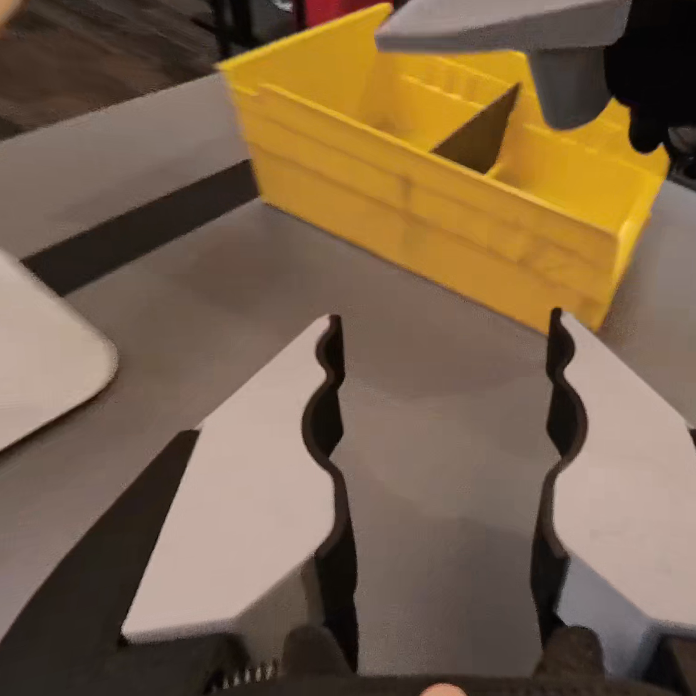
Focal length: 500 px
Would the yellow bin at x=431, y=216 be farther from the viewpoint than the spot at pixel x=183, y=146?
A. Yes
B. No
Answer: B. No
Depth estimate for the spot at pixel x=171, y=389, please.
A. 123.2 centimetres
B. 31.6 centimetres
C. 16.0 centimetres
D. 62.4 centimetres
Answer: B. 31.6 centimetres
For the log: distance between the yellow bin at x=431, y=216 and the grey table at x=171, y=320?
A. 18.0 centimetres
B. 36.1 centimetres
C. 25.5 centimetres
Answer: A. 18.0 centimetres
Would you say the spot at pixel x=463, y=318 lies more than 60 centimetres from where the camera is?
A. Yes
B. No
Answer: B. No
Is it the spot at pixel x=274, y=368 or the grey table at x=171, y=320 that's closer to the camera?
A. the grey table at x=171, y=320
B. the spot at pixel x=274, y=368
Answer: B. the spot at pixel x=274, y=368
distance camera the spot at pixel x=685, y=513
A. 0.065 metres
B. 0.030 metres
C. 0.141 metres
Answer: A. 0.065 metres
